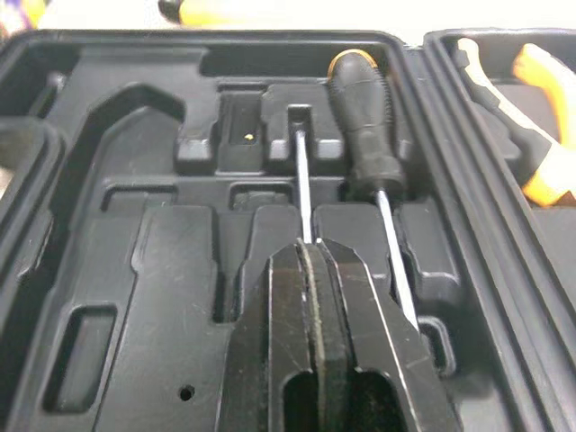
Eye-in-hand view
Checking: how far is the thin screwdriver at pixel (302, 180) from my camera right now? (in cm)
Approximately 13.0 cm.

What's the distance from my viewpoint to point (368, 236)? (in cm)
Somewhere near 11.2 cm.

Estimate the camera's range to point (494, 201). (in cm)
About 11.1 cm from the camera.

